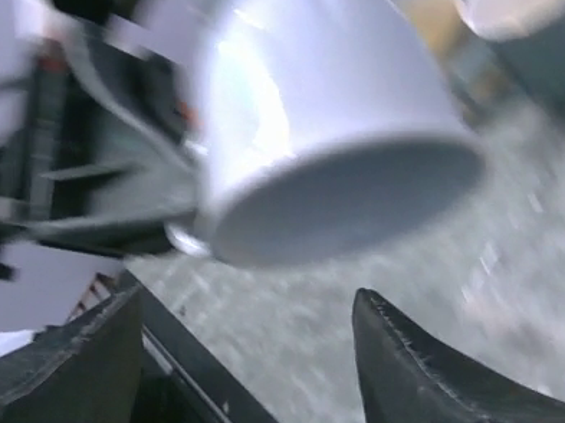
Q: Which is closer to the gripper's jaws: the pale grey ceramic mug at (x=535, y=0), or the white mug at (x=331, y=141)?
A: The white mug.
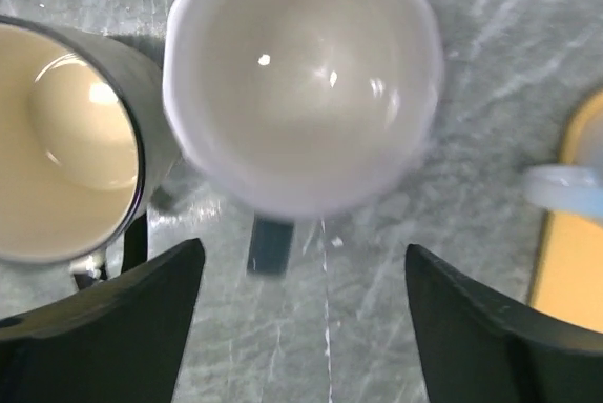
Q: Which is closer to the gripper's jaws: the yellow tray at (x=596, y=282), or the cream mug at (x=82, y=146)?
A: The cream mug.
